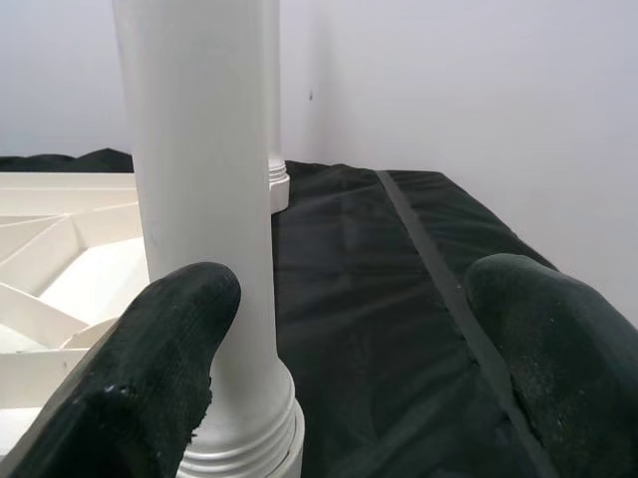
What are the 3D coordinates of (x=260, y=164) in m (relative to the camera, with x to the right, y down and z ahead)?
(-0.015, -0.019, 0.109)

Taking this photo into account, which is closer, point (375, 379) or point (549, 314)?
point (549, 314)

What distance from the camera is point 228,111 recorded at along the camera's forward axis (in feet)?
0.32

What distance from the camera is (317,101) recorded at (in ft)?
1.85

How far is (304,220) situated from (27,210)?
235mm

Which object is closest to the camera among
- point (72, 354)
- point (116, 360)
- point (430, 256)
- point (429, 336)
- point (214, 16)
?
point (116, 360)

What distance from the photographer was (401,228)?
0.40 m

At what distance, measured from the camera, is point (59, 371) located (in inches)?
6.20

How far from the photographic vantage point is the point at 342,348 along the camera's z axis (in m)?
0.23

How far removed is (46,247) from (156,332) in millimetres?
267

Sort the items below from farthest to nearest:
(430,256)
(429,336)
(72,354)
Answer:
(430,256) → (429,336) → (72,354)

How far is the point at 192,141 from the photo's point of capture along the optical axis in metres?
0.09

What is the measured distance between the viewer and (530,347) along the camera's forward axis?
0.240 feet

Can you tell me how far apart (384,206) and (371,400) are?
11.35 inches

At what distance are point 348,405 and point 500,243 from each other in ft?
0.84

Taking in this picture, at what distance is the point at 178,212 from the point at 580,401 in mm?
91

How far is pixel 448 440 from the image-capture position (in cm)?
17.1

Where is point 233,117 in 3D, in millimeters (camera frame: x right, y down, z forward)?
(-20, -29, 98)

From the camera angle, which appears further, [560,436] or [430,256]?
[430,256]

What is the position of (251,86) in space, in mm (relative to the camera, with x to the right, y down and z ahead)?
(-16, -38, 100)

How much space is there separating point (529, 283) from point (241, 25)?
0.280 feet

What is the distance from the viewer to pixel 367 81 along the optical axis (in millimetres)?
541
